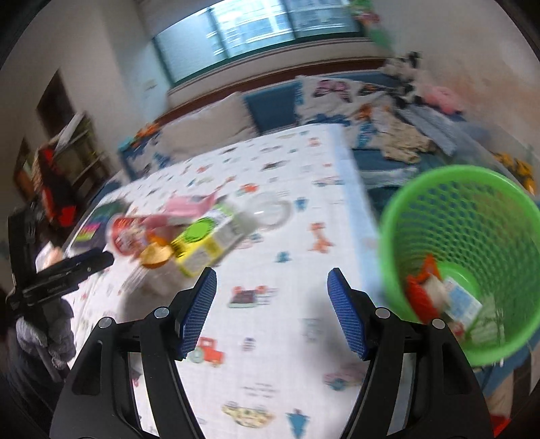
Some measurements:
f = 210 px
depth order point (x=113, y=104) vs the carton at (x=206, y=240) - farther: Point (x=113, y=104).
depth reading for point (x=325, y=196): 31.3 cm.
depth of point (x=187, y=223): 34.2 cm.
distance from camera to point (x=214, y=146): 115.6 cm.
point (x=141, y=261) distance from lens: 22.9 cm.
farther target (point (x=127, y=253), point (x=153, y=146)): Point (x=153, y=146).
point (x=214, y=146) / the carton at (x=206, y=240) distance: 104.2 cm.
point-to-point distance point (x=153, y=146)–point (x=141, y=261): 134.3 cm.
